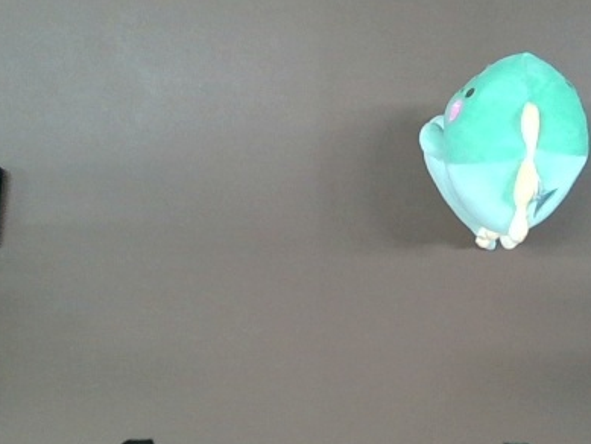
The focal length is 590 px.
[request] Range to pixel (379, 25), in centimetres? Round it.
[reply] 56
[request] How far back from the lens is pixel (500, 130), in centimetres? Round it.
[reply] 39
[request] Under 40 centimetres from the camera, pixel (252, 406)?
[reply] no
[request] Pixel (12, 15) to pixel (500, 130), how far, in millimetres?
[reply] 499
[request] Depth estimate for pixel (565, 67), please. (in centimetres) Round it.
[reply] 53
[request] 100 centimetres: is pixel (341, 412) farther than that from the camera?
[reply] no
